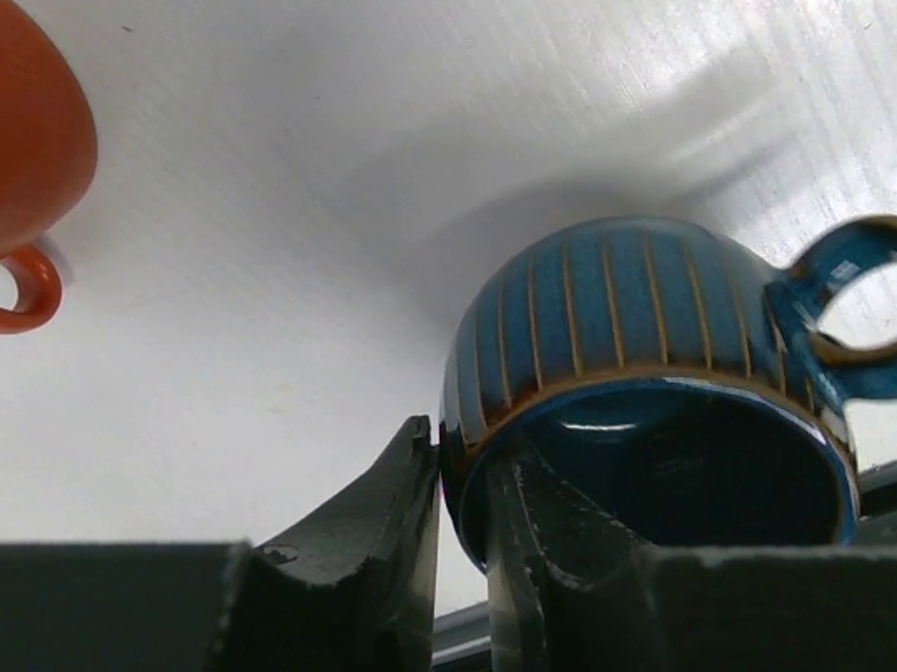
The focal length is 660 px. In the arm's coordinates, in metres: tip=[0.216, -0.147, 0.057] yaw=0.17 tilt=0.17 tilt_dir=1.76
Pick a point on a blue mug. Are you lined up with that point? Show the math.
Blue mug: at (656, 358)
Spot straight below the gripper: (465, 314)
Error right in the picture ~ 0.031 m
Error up in the picture ~ 0.041 m, after correcting for the viewing angle (in raw pixels, the point is below the landing spot)
Picture right, in the arm's axes = (cos(yaw), sin(yaw)) = (cos(0.17), sin(0.17)) = (0.986, 0.169)
Picture up, in the arm's axes = (-sin(yaw), cos(yaw)) = (-0.169, 0.986)
Move = error right * picture right + error up * picture up = 0.031 * (0.986, 0.169) + 0.041 * (-0.169, 0.986) = (0.024, 0.046) m
Goal = tip + move = (0.216, -0.147) + (0.024, 0.046) = (0.240, -0.101) m
Length of the move = sqrt(0.024**2 + 0.046**2) = 0.052 m
Lined up (within 0.02 m)? 0.052 >= 0.02, so no
